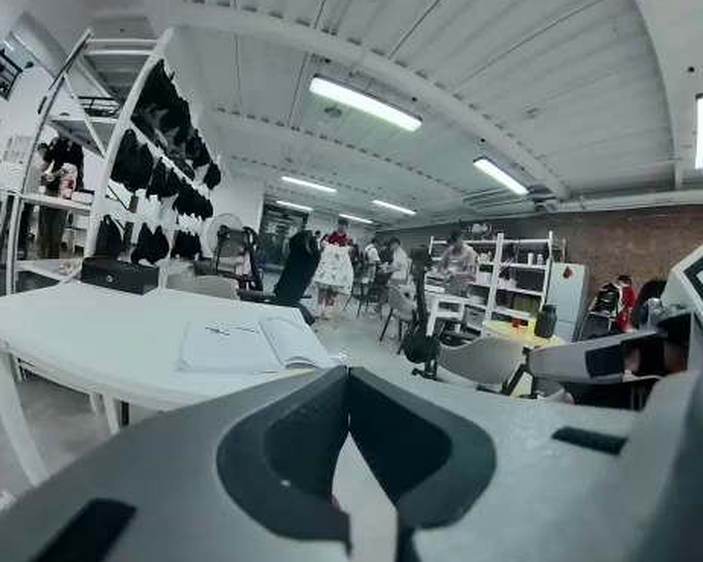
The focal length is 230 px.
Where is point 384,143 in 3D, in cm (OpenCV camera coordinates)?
(52.6, -211.9, 317.4)

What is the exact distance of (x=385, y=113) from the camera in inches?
74.21

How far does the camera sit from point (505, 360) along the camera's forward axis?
100.2cm

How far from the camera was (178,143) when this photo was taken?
3.866 ft

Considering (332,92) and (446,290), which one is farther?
(446,290)

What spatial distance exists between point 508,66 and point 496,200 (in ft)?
10.191

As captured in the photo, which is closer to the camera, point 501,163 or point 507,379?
point 507,379

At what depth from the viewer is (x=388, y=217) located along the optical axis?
516.1 cm

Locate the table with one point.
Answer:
[66,322]

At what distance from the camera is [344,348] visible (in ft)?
8.419

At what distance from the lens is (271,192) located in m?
4.498

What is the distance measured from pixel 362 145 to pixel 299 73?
166.9 centimetres

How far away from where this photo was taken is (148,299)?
55.7cm

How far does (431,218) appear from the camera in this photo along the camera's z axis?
5076 millimetres

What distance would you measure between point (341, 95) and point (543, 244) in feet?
12.633

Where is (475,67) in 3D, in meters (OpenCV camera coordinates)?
(1.137, -1.853, 1.390)

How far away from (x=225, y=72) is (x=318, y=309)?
3.366 metres

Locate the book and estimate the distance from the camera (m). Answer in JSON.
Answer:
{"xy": [251, 343], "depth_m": 0.468}

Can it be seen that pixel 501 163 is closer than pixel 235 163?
Yes
